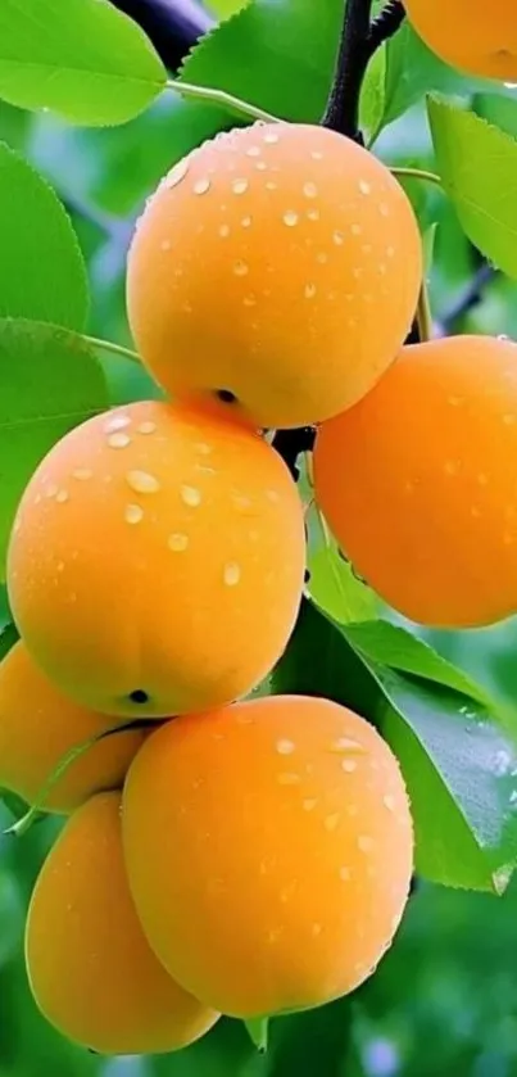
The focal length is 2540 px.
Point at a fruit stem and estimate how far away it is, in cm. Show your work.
Position in the image: (221, 99)
Edges: (167, 81), (280, 121)
Size in pixels = √((280 − 167)² + (121 − 81)²) = 120 px
Actual size ≈ 1.9 cm
Distance from the camera = focal length × actual size ÷ size in pixels = 2540 × 1.9 ÷ 120 = 40.2 cm
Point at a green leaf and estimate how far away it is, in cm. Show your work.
Position in the image: (409, 656)
Edges: (348, 625), (486, 695)
Size in pixels = √((486 − 348)² + (695 − 625)²) = 155 px
Actual size ≈ 2.6 cm
Distance from the camera = focal length × actual size ÷ size in pixels = 2540 × 2.6 ÷ 155 = 42.6 cm
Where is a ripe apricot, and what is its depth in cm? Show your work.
Position in the image: (268, 852)
Edges: (261, 698), (273, 1012)
Size in pixels = √((273 − 261)² + (1012 − 698)²) = 314 px
Actual size ≈ 4.4 cm
Distance from the camera = focal length × actual size ÷ size in pixels = 2540 × 4.4 ÷ 314 = 35.6 cm
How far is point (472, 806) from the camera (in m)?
0.416
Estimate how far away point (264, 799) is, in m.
0.356
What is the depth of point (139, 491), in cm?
34.0
